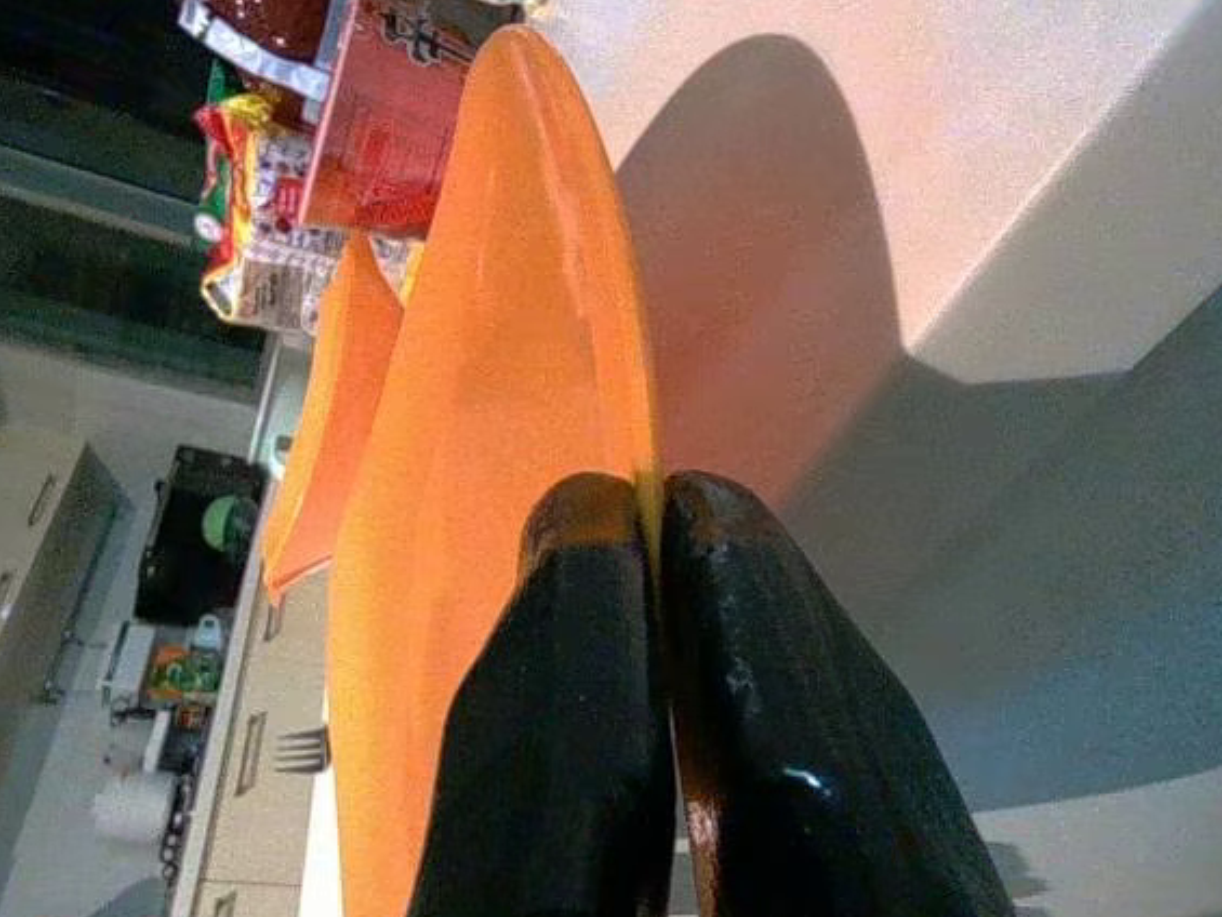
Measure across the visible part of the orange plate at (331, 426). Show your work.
Physical size ≈ 14.6 cm
Endpoints: (294, 580), (373, 261)
Size in the image = sqrt((373 - 294)^2 + (580 - 261)^2) = 329 px
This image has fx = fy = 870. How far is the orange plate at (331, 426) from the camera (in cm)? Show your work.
Depth = focal length * physical size / size in the image = 870 * 14.6 / 329 = 38.6 cm
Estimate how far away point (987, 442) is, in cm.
13.1
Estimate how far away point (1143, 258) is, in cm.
10.9
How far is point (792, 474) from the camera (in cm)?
13.7
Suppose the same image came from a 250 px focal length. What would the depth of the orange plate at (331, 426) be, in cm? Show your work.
Depth = focal length * physical size / size in the image = 250 * 14.6 / 329 = 11.1 cm
